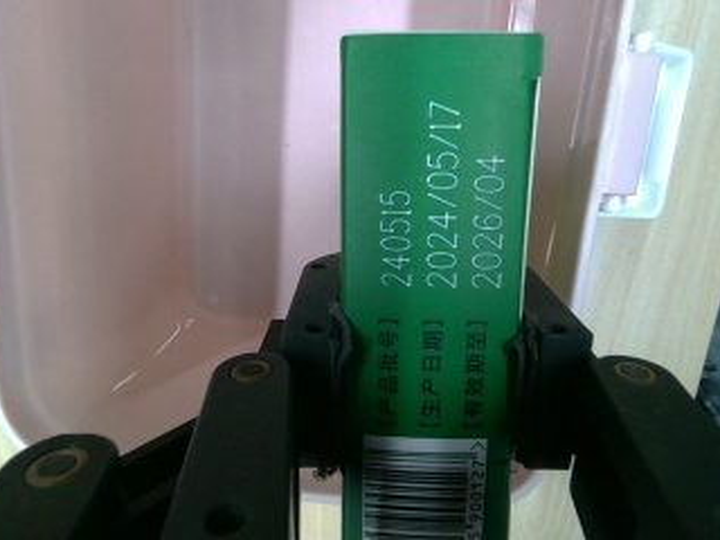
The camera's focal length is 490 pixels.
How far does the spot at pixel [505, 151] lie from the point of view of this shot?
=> ~0.073 m.
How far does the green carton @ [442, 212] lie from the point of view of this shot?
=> ~0.076 m.
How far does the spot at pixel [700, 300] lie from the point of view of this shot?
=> ~0.247 m.
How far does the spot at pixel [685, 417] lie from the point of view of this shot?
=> ~0.063 m.
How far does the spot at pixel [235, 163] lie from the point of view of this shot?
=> ~0.243 m.
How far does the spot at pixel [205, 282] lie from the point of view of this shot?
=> ~0.258 m.
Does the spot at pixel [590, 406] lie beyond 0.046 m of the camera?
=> Yep.
